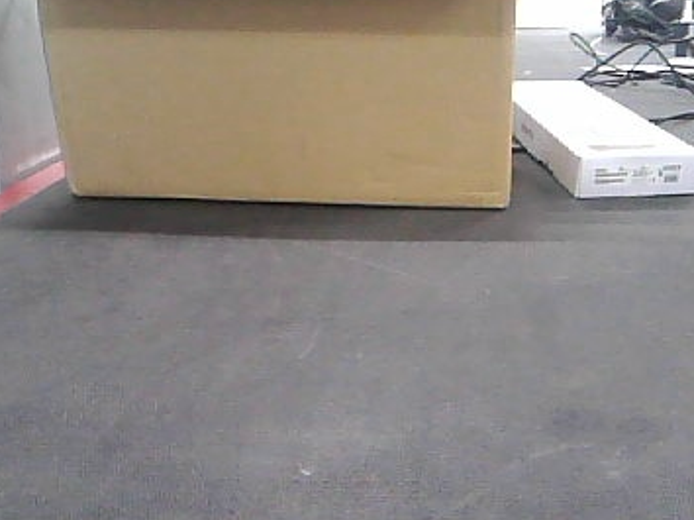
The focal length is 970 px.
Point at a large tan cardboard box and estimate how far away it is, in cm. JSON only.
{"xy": [251, 71], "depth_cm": 82.7}
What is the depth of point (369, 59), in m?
0.992
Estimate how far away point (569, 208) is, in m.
1.079
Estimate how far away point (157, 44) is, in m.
0.824
